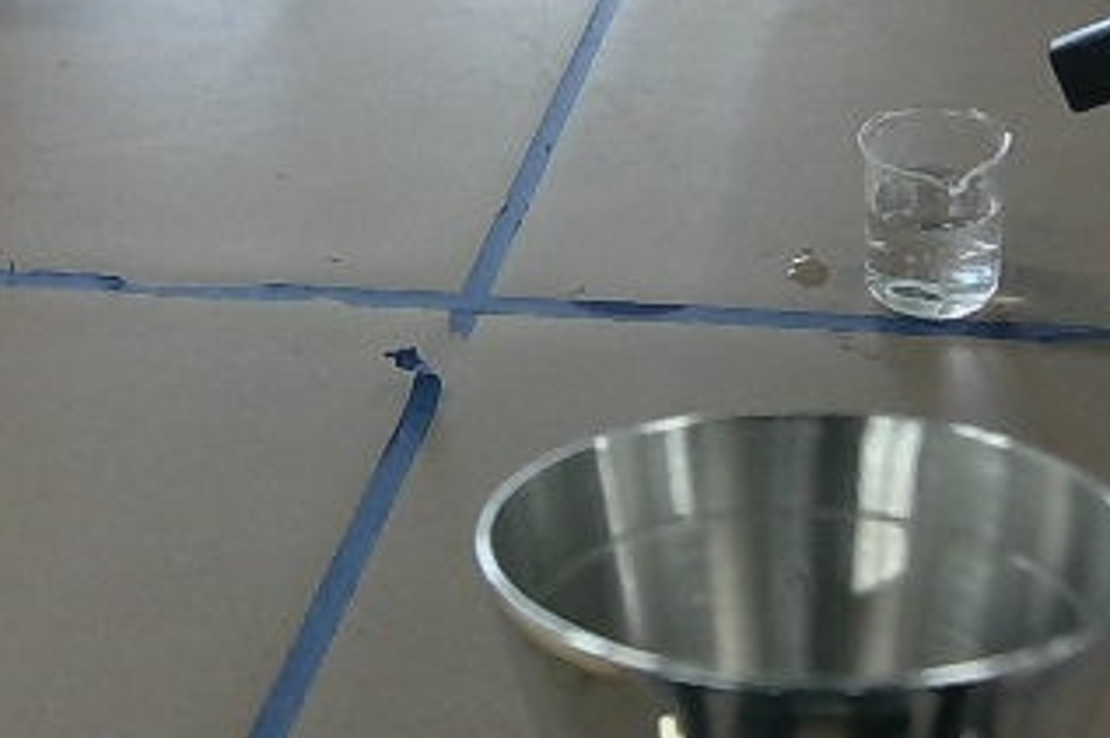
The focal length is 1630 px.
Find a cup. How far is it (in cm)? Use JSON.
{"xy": [915, 176], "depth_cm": 53.1}
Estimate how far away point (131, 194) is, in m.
0.650
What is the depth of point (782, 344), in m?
0.545
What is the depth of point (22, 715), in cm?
42.1
